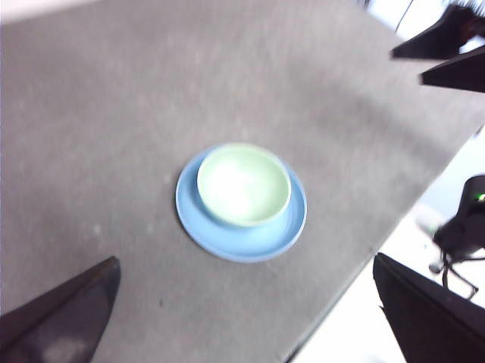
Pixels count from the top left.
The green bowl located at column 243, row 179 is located 43.4 centimetres from the end effector's fingertips.
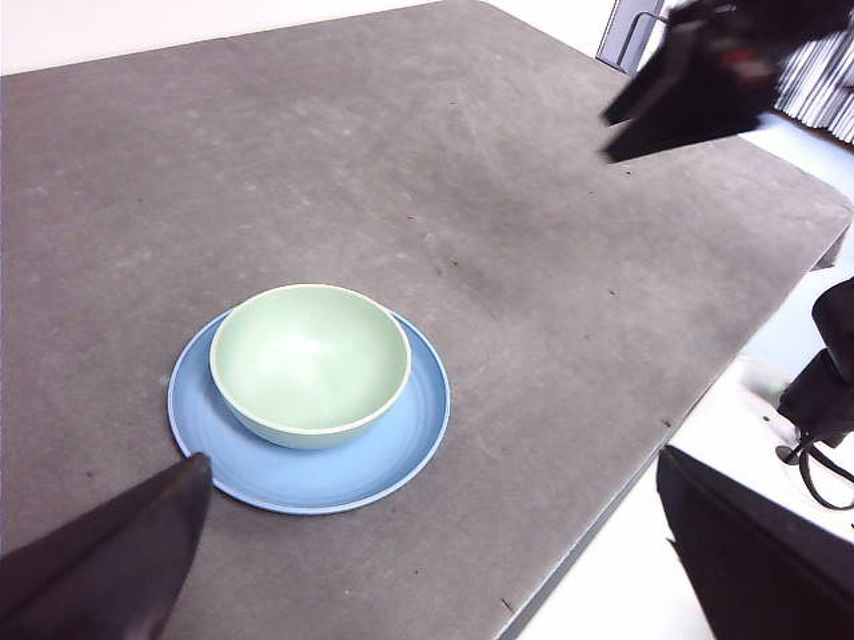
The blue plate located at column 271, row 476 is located 32.3 centimetres from the end effector's fingertips.
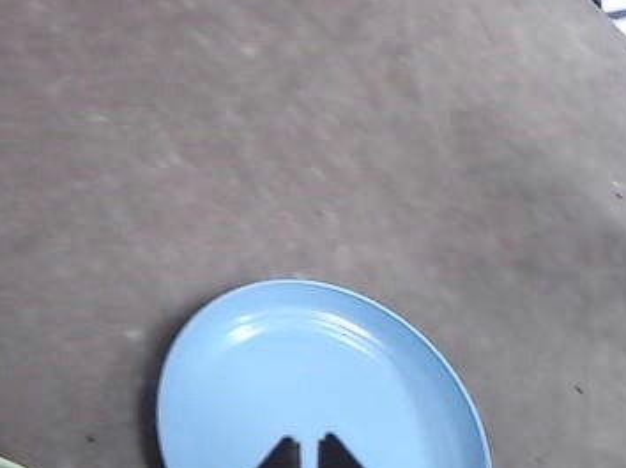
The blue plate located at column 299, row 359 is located 36.6 centimetres from the end effector's fingertips.
